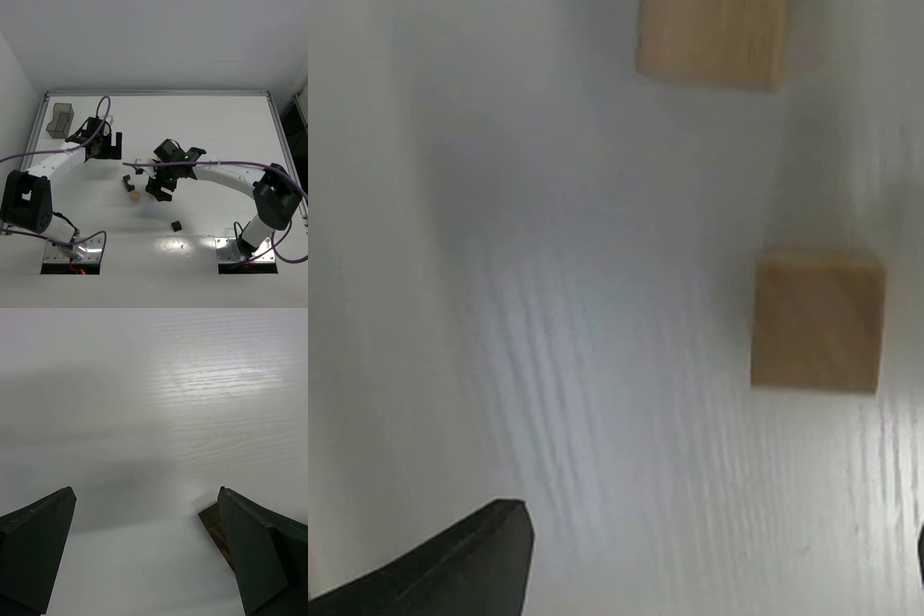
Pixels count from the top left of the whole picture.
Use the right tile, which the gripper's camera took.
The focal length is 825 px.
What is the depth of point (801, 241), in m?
0.209
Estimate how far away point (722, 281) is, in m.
0.213
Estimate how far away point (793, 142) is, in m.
0.202
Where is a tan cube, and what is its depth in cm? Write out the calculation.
Position in the image: (818, 322)
Endpoints: (813, 392), (822, 252)
Size in the image = √((822 - 813)² + (392 - 252)²) = 140 px
True size ≈ 3.2 cm
Distance from the camera = focal length · true size / size in the image = 825 · 3.2 / 140 = 18.9 cm
